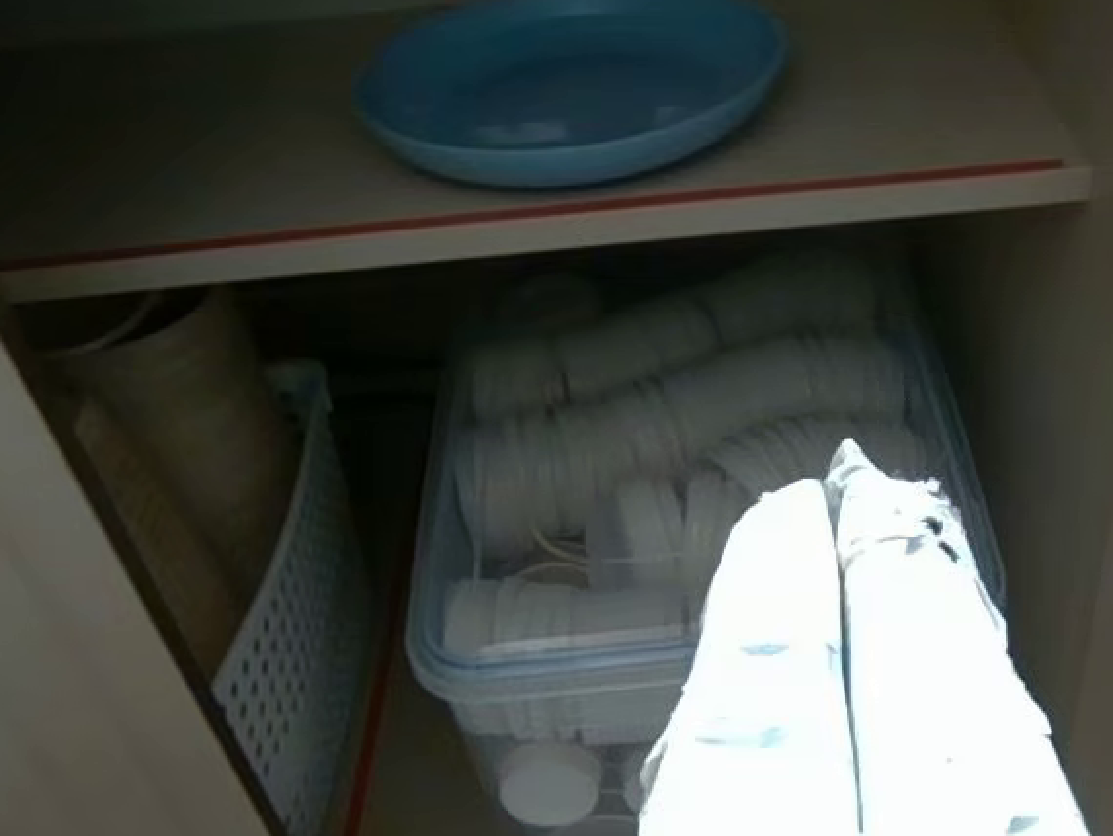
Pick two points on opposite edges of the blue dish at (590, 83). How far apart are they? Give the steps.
True size ≈ 19.2 cm
Opposite edges: (358, 110), (783, 62)
Apparent size = sqrt((783 - 358)^2 + (110 - 62)^2) = 428 px
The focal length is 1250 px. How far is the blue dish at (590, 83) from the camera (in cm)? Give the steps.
Depth = focal length * true size / apparent size = 1250 * 19.2 / 428 = 56.1 cm
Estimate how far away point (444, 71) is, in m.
0.611
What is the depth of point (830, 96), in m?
0.578
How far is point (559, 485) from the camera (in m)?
0.754
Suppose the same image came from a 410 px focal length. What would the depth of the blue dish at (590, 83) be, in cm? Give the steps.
Depth = focal length * true size / apparent size = 410 * 19.2 / 428 = 18.4 cm
